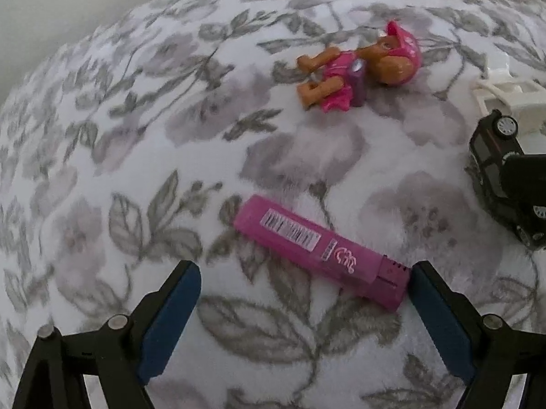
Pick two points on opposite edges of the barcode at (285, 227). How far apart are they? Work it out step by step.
True size ≈ 2.6 cm
Opposite edges: (263, 215), (316, 244)
Size in pixels = √((316 − 263)² + (244 − 215)²) = 60 px
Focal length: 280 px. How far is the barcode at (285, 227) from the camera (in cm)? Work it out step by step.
Distance = focal length × true size ÷ size in pixels = 280 × 2.6 ÷ 60 = 12.1 cm
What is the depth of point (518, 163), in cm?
8.4
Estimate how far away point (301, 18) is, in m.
0.219
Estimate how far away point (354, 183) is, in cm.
13.8
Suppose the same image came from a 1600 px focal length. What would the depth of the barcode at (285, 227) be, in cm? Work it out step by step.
Distance = focal length × true size ÷ size in pixels = 1600 × 2.6 ÷ 60 = 69.3 cm
